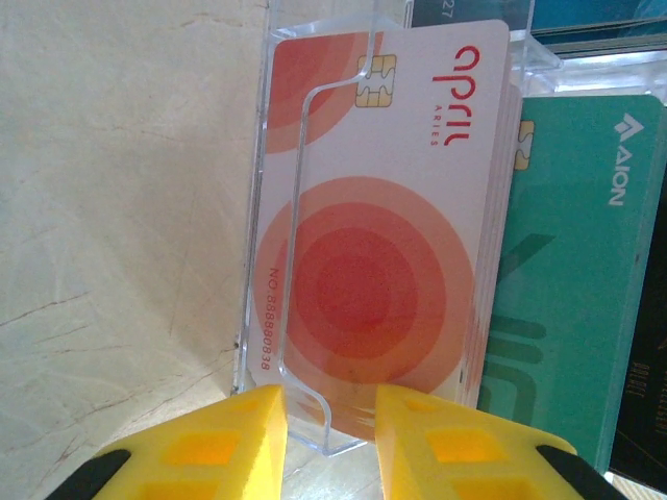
- Does pixel <352, 316> fall at a range of less than 6 centimetres from the camera? True or false?
= False
- How far is pixel <197, 296> from where the picture was taken? (in cm) Number only.
= 10.0
- Which has more distance from the camera: pixel <429, 435> or pixel <386, 289>?
= pixel <386, 289>
- Find out if pixel <369, 209> is farther than 4 centimetres from the camera
True or false?
= True
- What distance is pixel <187, 370> from the camera at? (in cm) Number only.
= 10.1
- is the camera less than 6 centimetres away from pixel <380, 342>
True or false?
= False
- How far is pixel <369, 209> away from pixel <352, 316>? (in cm) Number only.
= 2.5
